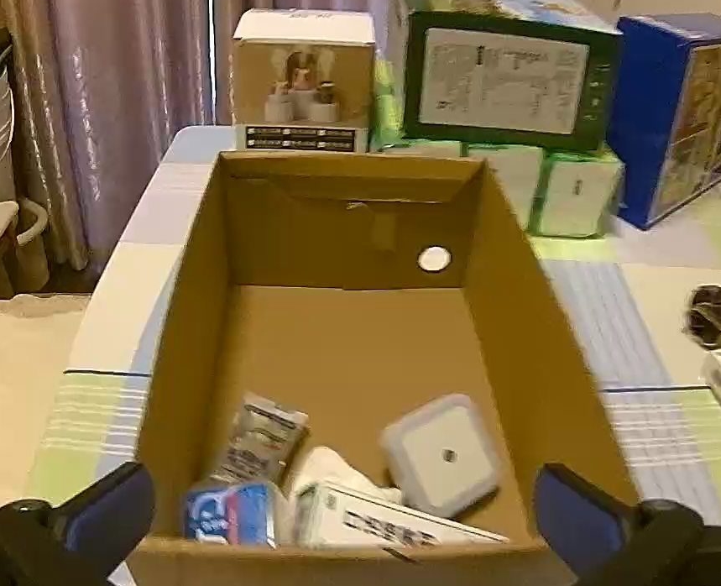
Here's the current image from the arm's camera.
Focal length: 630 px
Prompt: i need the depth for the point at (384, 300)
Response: 55.3 cm from the camera.

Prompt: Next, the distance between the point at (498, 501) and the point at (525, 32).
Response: Somewhere around 40.6 cm.

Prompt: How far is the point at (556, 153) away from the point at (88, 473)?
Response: 51.5 cm

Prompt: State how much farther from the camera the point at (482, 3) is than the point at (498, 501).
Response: Depth difference is 16.8 cm.

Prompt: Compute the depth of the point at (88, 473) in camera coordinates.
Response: The point at (88, 473) sits about 39.1 cm away.

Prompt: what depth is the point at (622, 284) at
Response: It's about 59.8 cm away.

